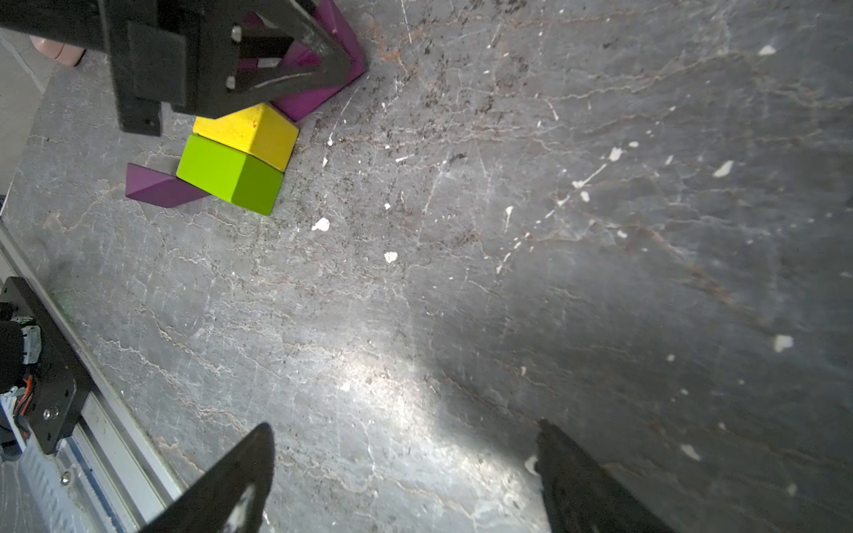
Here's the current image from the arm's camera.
- up or down in the picture so the gripper points at the yellow block @ 249,133
- up
- Report the distance the yellow block @ 249,133 lies ahead of the fingertips along the gripper's heading. (in inches) Roughly is fine. Write numbers in words.
- five inches
- L/R offset to the yellow block @ 249,133 from the tips, in inches? Roughly is fine. Write numbers in words.
- four inches left
